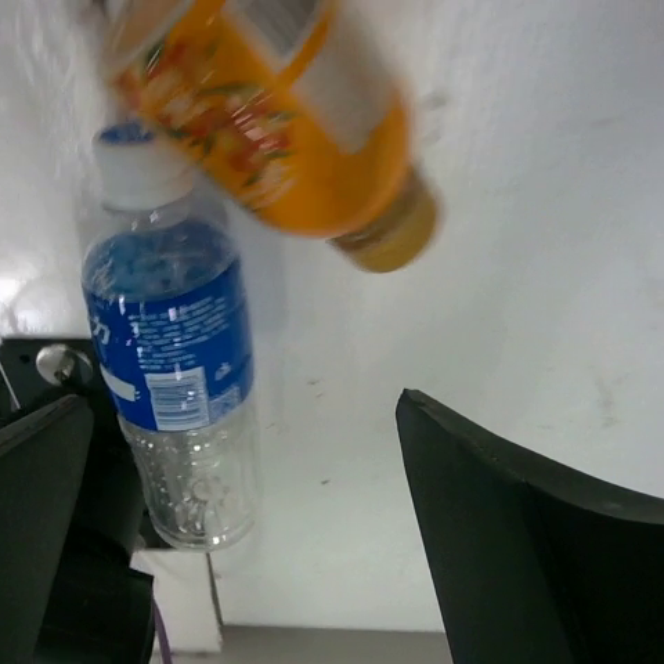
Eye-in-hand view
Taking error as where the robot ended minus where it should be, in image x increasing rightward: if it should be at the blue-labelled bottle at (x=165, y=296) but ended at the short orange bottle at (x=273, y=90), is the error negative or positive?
positive
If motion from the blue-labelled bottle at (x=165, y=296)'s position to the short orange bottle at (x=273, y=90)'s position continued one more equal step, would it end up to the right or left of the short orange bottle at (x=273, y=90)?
right
